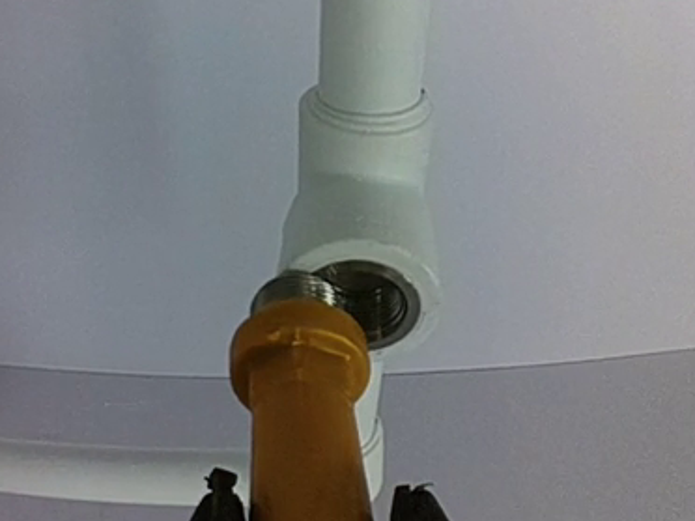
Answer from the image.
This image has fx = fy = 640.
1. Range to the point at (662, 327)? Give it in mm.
696 mm
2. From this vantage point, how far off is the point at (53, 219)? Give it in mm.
573 mm
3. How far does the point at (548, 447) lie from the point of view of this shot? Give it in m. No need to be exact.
0.59 m
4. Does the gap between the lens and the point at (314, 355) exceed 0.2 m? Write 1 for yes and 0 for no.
0
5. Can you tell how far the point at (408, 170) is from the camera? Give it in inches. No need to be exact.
6 in
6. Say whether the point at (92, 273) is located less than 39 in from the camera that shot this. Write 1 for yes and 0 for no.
1
